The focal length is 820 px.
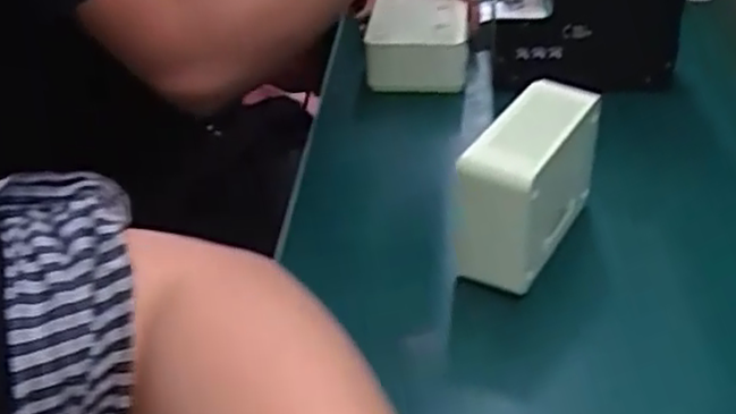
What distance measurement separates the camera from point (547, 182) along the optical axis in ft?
1.80

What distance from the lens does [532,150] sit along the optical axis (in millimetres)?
541

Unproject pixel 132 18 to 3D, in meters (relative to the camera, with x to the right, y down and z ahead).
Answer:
(-0.186, -0.150, 0.659)

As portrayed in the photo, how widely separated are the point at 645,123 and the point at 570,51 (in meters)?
0.12

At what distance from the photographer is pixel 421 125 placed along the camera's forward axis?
2.938 feet

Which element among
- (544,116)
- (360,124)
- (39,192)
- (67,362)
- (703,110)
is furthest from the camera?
(360,124)

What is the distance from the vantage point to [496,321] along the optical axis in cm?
56.7

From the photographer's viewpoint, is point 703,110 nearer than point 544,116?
No

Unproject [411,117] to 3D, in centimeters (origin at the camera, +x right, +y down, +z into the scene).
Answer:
(4.8, -9.8, 89.3)

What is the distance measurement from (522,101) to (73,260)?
41.0cm

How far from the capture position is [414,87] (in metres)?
0.86

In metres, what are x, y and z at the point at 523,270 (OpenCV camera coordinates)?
(0.111, 0.045, 0.581)

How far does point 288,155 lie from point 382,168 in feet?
0.36

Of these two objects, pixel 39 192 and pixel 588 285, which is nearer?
pixel 39 192

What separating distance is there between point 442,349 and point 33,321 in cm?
34.5

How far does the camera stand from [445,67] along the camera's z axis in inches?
33.02

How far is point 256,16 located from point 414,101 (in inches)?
10.70

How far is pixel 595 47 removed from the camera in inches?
31.64

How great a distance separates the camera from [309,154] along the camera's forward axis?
95.0 cm

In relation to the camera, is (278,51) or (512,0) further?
(512,0)

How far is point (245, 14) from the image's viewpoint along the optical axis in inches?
25.36

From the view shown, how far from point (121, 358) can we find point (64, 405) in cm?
2.1

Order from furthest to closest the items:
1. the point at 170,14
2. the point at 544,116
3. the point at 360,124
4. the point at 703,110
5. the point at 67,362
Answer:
the point at 360,124 → the point at 703,110 → the point at 170,14 → the point at 544,116 → the point at 67,362
